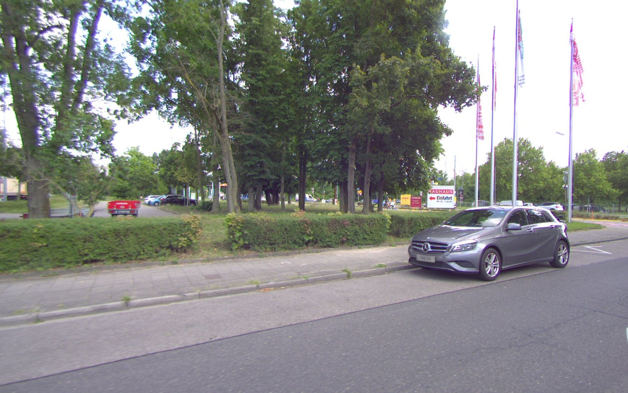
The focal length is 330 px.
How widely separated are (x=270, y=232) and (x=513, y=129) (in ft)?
48.1

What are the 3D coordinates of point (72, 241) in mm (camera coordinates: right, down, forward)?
(-4669, 835, 6519)

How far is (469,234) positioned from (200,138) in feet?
90.6

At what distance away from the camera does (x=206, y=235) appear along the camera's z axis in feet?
34.4

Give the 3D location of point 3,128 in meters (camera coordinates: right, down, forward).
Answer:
(-22.80, -4.79, 24.87)

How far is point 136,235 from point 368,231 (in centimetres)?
623

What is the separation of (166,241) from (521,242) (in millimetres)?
7833

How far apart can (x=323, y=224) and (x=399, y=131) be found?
15004 mm

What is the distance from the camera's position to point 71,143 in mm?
9684

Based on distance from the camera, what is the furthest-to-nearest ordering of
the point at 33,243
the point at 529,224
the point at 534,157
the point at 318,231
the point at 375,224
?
the point at 534,157, the point at 375,224, the point at 318,231, the point at 529,224, the point at 33,243

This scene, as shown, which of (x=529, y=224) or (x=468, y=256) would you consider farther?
(x=529, y=224)

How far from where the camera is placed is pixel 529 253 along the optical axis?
7155 millimetres

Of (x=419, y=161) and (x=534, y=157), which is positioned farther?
(x=534, y=157)

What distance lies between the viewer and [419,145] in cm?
2032

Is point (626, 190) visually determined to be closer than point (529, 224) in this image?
No

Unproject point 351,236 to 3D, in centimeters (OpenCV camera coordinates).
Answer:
(111, 114, 984)

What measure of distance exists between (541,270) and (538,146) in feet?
259

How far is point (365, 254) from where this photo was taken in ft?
28.5

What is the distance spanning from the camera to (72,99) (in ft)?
37.6

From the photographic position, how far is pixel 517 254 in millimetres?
7141

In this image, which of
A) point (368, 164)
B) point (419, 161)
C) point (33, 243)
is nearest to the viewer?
point (33, 243)

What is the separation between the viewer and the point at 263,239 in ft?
27.9

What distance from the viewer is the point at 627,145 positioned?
72.7 meters
